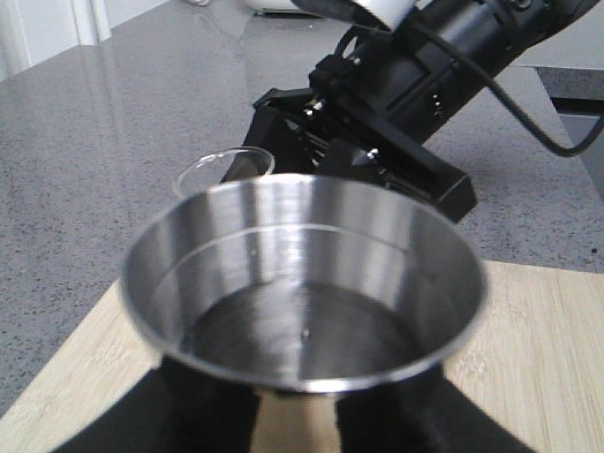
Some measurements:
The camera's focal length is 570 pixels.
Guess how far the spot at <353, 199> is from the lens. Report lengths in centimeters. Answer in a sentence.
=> Along the camera's viewing axis, the spot at <353, 199> is 9.4 cm out.
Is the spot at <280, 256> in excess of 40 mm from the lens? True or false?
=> true
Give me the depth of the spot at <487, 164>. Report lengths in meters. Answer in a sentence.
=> The spot at <487, 164> is at a depth of 0.486 m.
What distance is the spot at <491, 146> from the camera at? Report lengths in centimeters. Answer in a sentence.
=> The camera sees the spot at <491, 146> at a depth of 51.5 cm.
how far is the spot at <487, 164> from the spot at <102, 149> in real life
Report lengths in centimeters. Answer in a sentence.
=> Between the spot at <102, 149> and the spot at <487, 164>, the distance is 34.0 cm.
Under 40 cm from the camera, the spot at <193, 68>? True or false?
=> false
